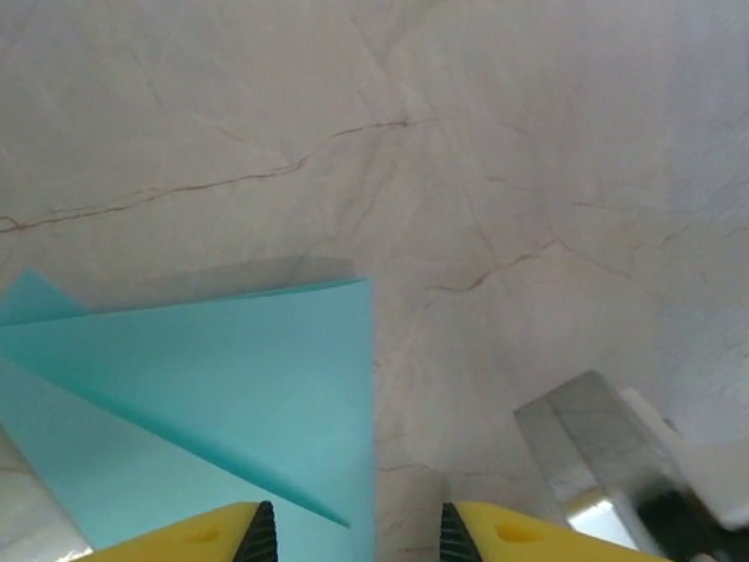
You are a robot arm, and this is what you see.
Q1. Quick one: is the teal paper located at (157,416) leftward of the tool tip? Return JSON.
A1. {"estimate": true}

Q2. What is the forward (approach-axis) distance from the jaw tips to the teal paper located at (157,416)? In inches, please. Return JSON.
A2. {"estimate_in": 1.2}

